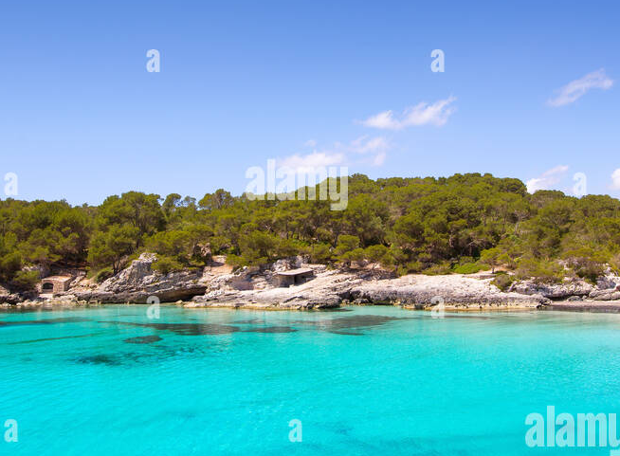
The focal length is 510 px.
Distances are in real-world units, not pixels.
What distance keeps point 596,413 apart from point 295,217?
42.5 m

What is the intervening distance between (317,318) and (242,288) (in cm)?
1364

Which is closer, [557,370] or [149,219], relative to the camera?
[557,370]

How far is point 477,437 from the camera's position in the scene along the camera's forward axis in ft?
41.4

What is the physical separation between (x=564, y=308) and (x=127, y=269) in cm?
3879

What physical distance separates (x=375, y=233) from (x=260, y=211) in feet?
43.0

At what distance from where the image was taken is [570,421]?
13491mm

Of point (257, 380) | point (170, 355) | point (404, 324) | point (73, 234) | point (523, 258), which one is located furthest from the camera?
point (73, 234)

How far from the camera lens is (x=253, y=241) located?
5005cm

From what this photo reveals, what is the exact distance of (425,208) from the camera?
2130 inches

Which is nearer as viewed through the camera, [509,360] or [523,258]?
[509,360]

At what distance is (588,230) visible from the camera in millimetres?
52663

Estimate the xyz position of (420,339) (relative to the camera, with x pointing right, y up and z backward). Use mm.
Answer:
(5894, -6026, -27350)

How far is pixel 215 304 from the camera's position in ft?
154

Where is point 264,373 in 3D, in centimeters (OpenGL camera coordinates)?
(-182, -581, -2020)

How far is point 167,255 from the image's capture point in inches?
2037

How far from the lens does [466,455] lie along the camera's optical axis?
11.5 meters

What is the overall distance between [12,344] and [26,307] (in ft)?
68.0

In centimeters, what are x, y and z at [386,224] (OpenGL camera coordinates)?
(862, 37, -5794)

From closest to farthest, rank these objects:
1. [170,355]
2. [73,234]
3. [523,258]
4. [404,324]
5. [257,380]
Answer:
[257,380]
[170,355]
[404,324]
[523,258]
[73,234]

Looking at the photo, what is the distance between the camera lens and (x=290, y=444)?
41.0ft

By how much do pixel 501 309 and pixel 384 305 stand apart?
9.85 metres

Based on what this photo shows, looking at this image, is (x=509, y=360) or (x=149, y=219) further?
(x=149, y=219)
